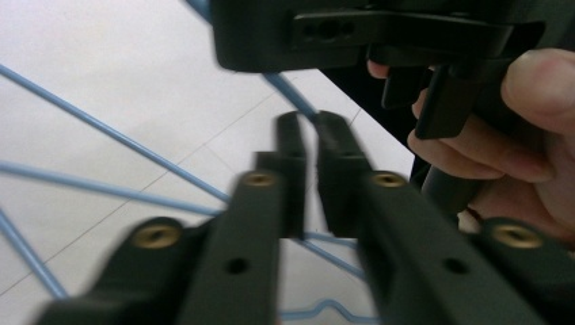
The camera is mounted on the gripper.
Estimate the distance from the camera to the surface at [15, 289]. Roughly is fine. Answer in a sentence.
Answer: The distance between the lens and the surface at [15, 289] is 13 centimetres.
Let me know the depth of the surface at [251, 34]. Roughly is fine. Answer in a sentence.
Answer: Looking through the camera, the surface at [251, 34] is about 7 centimetres away.
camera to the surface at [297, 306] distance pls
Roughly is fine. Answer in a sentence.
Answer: The distance between the camera and the surface at [297, 306] comes out to 20 centimetres.
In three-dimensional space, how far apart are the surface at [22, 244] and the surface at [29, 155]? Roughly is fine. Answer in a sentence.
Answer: In the real scene, the surface at [22, 244] and the surface at [29, 155] are separated by 5 centimetres, point to point.
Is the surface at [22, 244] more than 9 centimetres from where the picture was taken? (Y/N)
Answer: Y.
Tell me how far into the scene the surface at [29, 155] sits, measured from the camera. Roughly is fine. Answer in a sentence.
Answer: The surface at [29, 155] appears at a camera distance of 17 centimetres.
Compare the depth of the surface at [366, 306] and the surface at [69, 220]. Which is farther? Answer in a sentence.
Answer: Measured from the camera, the farther of the surface at [366, 306] and the surface at [69, 220] is the surface at [366, 306].
